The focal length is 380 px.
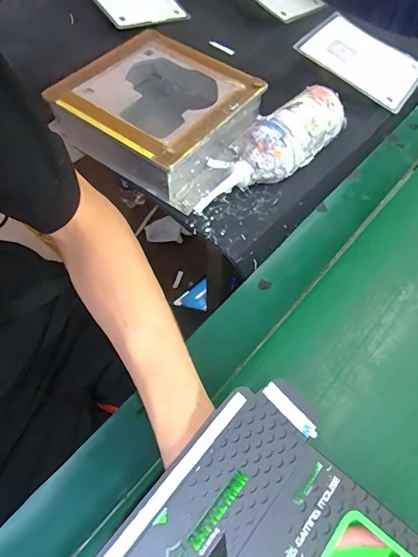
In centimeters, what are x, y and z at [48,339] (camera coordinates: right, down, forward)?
(-20.6, 7.9, 49.5)

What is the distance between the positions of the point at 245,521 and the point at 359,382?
0.537 feet

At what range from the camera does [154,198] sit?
0.472m

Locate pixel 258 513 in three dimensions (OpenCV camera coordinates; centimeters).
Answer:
(3.3, 15.7, 25.6)

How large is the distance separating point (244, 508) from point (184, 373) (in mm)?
100

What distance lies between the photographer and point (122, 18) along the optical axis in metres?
0.600

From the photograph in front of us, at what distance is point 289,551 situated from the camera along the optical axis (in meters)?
0.244

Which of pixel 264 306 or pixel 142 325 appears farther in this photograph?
pixel 264 306

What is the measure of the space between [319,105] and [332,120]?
25mm

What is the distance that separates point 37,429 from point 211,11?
70.1cm

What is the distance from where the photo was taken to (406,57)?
1.896ft

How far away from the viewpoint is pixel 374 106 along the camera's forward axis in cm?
52.6

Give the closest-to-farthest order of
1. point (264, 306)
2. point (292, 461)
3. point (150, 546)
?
point (150, 546) → point (292, 461) → point (264, 306)

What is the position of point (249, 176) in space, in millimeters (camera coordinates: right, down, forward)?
(47, -118, 446)

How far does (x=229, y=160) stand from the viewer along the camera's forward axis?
0.513m

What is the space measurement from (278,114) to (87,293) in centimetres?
30.5

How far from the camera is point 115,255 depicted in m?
0.332

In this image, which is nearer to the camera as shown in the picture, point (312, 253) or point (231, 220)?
point (312, 253)

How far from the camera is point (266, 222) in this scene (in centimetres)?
46.3

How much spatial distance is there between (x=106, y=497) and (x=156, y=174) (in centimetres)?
32.8

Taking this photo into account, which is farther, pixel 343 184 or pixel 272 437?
pixel 343 184

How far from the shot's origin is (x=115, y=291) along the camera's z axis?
0.316 metres

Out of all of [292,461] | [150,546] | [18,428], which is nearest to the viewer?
[150,546]
